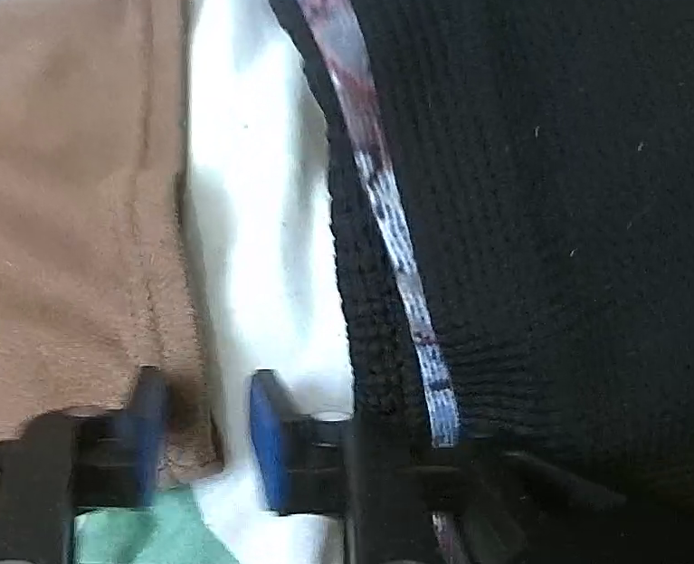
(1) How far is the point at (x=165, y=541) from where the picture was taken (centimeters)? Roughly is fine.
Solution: 16cm
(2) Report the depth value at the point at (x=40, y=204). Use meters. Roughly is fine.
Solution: 0.19m
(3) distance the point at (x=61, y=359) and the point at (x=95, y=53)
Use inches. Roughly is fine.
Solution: 4in
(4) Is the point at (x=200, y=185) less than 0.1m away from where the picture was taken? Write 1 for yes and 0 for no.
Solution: 0
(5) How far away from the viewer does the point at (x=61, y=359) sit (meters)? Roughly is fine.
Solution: 0.18m
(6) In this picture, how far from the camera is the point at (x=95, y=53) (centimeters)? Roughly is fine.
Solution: 22cm
